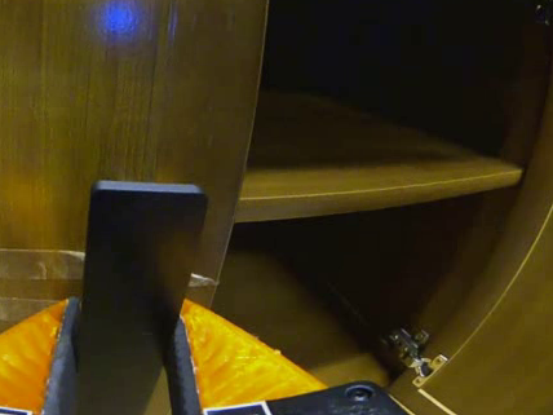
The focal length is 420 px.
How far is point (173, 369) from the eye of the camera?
107mm

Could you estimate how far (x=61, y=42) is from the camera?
0.09 meters

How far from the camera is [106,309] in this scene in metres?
0.12

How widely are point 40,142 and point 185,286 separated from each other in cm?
6.5

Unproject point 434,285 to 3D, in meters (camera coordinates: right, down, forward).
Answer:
(0.149, 0.085, 0.358)

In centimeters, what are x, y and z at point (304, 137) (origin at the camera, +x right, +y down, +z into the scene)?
(1.8, -4.6, 24.8)

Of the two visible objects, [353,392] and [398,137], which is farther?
[398,137]

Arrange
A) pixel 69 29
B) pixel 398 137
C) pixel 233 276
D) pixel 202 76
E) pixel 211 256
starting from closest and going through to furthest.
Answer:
pixel 69 29, pixel 202 76, pixel 211 256, pixel 398 137, pixel 233 276

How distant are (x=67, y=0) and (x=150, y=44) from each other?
0.090 ft

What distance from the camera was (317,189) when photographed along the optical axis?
16.6 cm

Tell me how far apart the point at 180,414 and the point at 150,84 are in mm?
100

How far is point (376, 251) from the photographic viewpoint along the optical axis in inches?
17.10

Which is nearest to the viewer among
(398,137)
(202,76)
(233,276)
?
(202,76)

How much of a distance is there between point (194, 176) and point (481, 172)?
19.2cm

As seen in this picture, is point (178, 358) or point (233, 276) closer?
point (178, 358)

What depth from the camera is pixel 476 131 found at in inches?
12.28

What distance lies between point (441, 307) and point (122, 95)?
1.118 ft

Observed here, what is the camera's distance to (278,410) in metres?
0.08

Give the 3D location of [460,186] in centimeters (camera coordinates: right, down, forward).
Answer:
(10.5, -0.7, 21.7)

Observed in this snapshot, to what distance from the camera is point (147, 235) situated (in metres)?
0.11

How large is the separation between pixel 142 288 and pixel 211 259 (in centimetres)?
3.7

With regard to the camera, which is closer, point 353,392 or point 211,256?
point 353,392

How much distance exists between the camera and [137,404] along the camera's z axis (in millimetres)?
146
